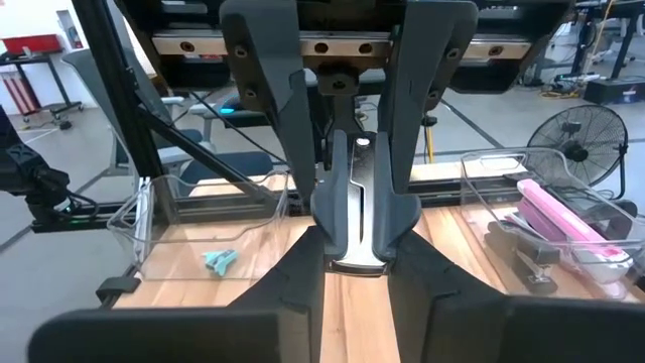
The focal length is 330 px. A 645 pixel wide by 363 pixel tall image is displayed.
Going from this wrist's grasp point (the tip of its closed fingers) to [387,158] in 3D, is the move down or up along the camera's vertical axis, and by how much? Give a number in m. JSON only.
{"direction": "up", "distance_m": 0.027}

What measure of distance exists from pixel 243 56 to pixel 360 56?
54mm

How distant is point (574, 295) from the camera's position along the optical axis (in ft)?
1.381

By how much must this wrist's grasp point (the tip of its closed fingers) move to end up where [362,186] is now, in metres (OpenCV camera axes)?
(0.004, -0.018, 0.000)

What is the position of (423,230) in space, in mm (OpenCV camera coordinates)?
(182, 82, 571)

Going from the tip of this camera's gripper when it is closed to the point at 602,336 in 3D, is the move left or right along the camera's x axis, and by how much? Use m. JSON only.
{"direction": "right", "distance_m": 0.021}

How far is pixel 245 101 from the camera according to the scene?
0.158 metres

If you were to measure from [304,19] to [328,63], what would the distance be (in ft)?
0.074

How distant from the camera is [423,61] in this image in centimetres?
12.5

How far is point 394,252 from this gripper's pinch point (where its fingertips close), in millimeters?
23

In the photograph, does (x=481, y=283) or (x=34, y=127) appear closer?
(x=481, y=283)

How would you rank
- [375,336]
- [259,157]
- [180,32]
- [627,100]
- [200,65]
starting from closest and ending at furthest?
[180,32] < [200,65] < [375,336] < [259,157] < [627,100]

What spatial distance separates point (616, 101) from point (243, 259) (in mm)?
4663

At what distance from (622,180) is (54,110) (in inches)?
264.69

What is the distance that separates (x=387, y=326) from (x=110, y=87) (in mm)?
546

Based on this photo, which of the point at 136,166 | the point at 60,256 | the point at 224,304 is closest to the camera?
the point at 224,304

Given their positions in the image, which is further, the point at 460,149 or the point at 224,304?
the point at 460,149

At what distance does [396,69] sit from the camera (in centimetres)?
12.6

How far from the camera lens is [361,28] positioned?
0.145 metres

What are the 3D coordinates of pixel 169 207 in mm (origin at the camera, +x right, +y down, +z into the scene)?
(-290, 46, 631)

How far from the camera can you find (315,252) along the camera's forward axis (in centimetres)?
8.3

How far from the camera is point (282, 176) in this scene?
0.749m

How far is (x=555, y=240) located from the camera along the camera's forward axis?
1.527 feet

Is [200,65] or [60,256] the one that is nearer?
[200,65]

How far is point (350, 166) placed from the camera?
0.380 ft

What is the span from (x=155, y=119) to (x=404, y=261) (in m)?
0.572

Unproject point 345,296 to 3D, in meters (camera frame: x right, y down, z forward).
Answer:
(0.035, 0.159, 0.456)
